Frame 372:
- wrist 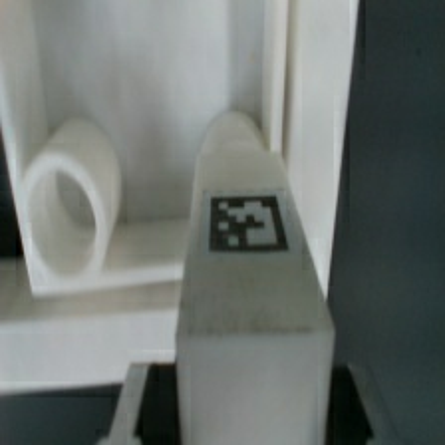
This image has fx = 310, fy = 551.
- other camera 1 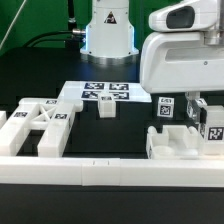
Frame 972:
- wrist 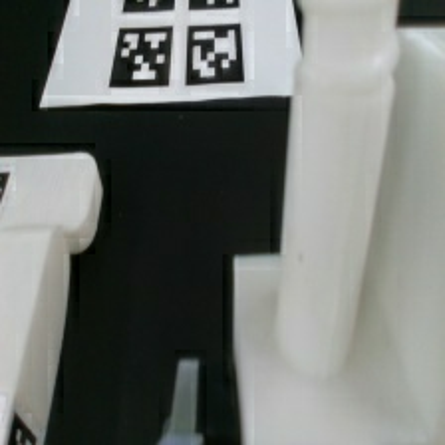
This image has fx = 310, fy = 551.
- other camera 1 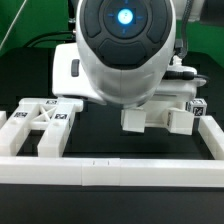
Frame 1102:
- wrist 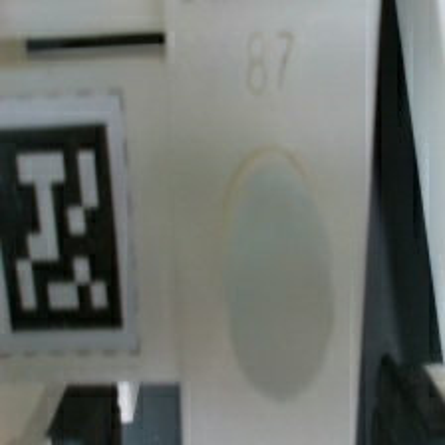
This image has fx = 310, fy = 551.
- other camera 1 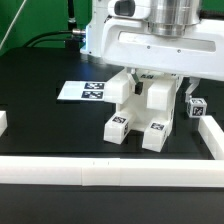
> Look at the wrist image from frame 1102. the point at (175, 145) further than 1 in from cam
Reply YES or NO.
YES
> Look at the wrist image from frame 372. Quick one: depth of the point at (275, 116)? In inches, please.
4.7 in
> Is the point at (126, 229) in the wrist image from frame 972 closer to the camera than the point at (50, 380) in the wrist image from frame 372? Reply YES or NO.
NO
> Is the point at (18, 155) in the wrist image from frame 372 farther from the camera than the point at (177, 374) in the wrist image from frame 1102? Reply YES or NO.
YES
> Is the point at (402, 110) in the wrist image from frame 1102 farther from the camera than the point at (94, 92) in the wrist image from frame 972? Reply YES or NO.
NO
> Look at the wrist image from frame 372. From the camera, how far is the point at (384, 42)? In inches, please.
5.6 in
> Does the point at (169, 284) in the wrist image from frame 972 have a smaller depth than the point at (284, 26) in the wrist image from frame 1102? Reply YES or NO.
NO
